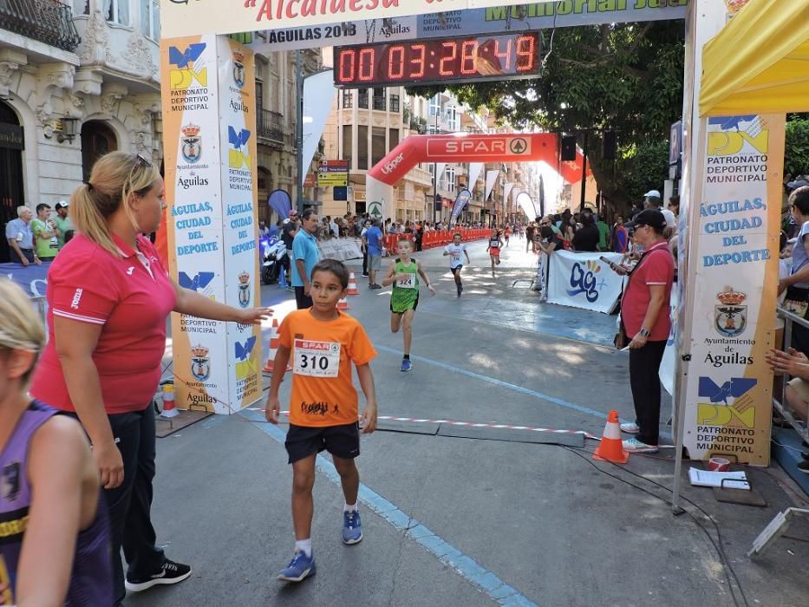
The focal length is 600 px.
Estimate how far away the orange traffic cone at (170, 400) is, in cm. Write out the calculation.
Edges: (164, 383), (170, 418)
Physical size: about 32.9 cm
Size in the image = sqrt((170 - 164)^2 + (418 - 383)^2) = 36 px
Depth = focal length * physical size / size in the image = 600 * 32.9 / 36 = 548.3 cm
